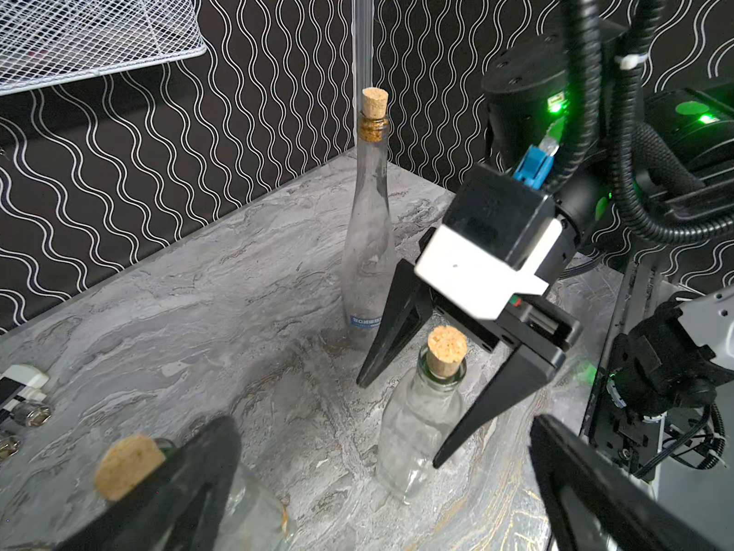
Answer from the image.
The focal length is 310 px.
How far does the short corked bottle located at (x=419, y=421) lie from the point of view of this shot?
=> 8.6 inches
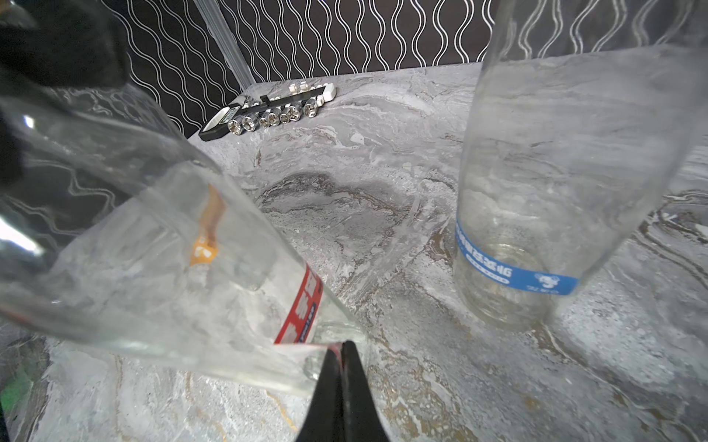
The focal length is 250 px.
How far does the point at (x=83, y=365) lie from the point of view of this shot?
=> 10.9 inches
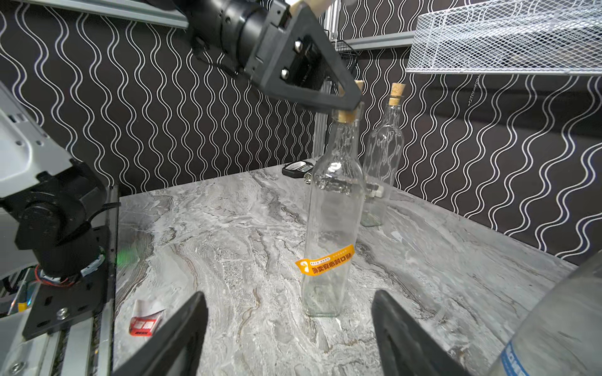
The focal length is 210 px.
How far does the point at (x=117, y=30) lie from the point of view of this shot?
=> 18.5 inches
